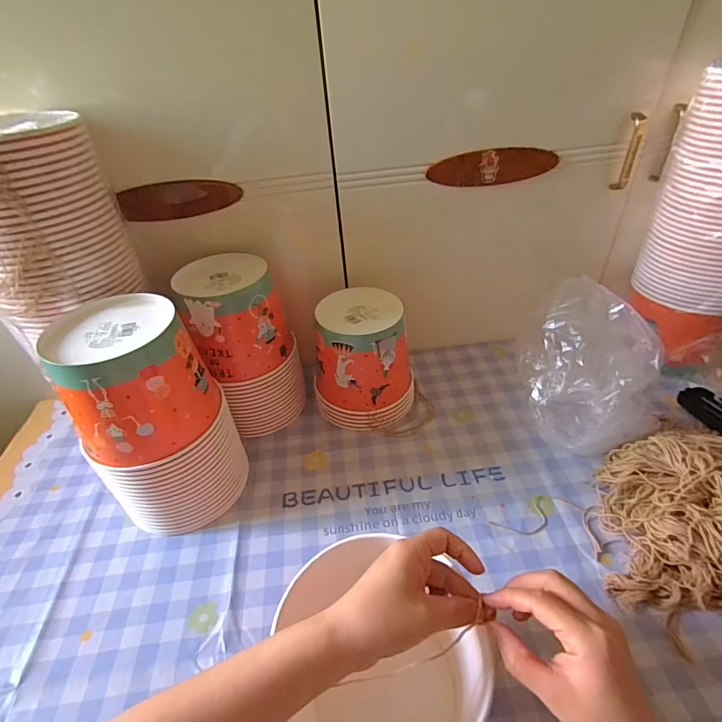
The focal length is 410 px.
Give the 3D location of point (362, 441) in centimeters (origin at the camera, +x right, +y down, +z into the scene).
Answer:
(0.2, 12.3, 63.7)

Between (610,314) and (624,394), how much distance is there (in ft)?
0.348

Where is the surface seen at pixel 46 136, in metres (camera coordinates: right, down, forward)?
(-0.318, -0.228, 0.419)

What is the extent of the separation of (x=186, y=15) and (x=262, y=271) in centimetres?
59.5

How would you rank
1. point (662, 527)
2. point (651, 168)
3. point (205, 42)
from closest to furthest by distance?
point (662, 527)
point (651, 168)
point (205, 42)

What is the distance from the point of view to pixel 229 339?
0.561 metres

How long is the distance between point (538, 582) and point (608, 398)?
0.307 meters

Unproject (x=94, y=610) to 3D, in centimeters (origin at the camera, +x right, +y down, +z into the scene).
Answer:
(-30.1, 28.2, 46.8)

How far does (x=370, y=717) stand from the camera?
378mm

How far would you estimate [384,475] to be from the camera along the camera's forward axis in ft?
1.921

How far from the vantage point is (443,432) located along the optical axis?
64.2cm

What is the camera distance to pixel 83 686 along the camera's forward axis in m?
0.413

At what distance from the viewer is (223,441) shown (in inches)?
21.32

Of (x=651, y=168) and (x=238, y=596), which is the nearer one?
(x=238, y=596)

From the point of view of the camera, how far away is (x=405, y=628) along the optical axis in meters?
0.265

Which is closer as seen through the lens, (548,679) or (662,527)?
(548,679)

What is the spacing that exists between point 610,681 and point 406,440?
404mm

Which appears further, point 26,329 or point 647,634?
point 26,329

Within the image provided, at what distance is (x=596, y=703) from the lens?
0.799 ft

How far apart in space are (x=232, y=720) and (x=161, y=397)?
28.8 cm

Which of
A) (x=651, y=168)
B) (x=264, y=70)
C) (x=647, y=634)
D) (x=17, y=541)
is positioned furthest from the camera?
(x=264, y=70)

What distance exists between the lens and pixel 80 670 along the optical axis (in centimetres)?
42.3

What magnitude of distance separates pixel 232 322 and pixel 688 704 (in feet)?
2.019
